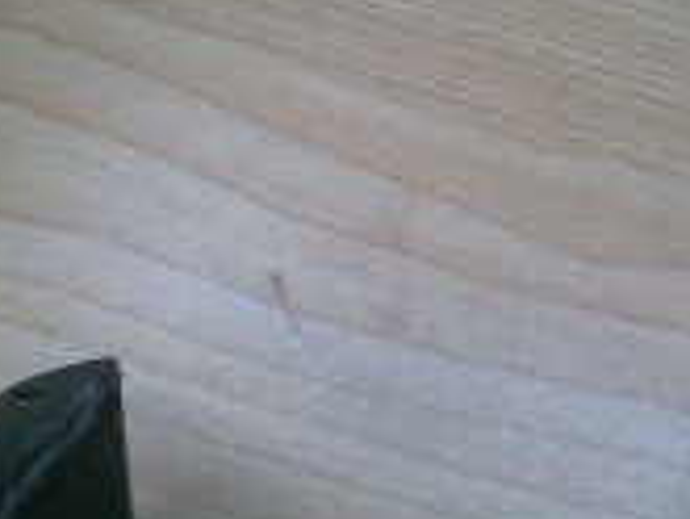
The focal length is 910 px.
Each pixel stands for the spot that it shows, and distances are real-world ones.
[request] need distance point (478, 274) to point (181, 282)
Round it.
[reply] 4 centimeters
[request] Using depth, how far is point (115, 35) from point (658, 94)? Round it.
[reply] 8 centimeters
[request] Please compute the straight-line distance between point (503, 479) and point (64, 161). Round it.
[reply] 8 centimeters
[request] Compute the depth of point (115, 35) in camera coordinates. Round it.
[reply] 15 centimeters
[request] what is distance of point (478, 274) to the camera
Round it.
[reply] 12 centimeters
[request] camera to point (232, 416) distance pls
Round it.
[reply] 11 centimeters
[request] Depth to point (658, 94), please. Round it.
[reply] 14 centimeters
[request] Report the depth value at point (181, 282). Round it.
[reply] 12 centimeters
